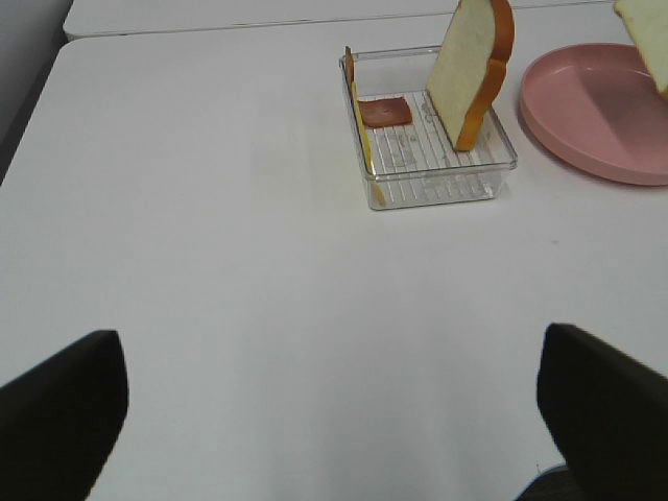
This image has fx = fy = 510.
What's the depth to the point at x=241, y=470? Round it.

33 cm

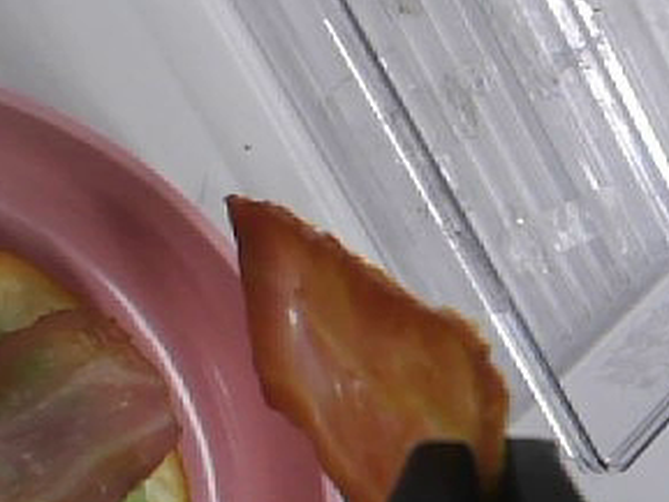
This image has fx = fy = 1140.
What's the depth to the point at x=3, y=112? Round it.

24 cm

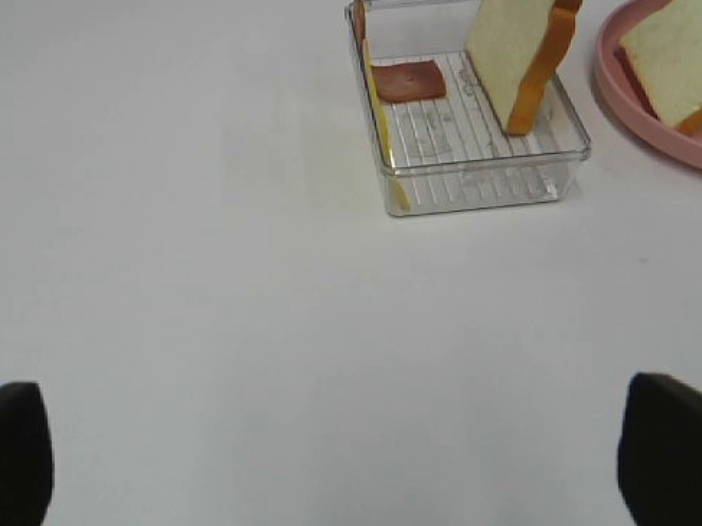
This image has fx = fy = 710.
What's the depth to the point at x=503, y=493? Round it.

36 cm

